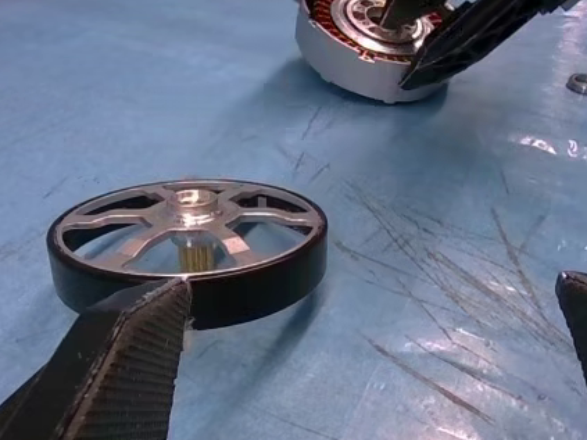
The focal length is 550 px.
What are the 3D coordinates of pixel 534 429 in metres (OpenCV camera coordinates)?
(0.065, 0.056, 0.140)

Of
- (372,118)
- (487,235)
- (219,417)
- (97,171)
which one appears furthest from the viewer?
(372,118)

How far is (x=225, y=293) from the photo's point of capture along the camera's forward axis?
0.138 m

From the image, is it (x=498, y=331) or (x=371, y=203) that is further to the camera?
(x=371, y=203)

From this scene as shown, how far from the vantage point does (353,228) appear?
0.686 feet

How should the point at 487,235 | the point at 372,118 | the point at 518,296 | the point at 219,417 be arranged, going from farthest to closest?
the point at 372,118 > the point at 487,235 > the point at 518,296 > the point at 219,417

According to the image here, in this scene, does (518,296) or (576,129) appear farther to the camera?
(576,129)

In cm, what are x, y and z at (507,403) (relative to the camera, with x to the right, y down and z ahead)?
(6.0, 5.1, 14.7)

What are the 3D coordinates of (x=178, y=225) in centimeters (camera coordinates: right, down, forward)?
(-3.3, 0.2, 16.3)

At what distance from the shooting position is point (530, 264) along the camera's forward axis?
0.626ft

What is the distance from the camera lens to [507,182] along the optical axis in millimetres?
232

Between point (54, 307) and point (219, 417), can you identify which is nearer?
point (219, 417)

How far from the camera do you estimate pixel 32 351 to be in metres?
0.168

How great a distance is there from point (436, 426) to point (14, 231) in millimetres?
168

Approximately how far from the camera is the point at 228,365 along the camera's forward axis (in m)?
0.161

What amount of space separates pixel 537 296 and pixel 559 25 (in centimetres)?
28.9

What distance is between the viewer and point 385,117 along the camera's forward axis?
0.913ft

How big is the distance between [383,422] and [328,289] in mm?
52

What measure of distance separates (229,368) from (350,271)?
55 millimetres

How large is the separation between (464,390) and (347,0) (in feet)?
0.721

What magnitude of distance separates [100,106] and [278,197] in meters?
0.144

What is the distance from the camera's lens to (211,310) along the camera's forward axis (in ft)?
0.453

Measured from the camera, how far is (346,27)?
0.283 m
